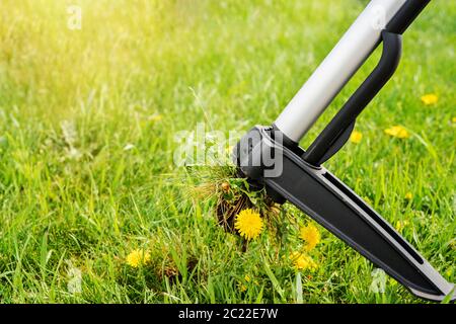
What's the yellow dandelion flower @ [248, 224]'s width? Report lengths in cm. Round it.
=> ~3 cm
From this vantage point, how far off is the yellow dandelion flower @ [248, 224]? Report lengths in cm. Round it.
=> ~110 cm
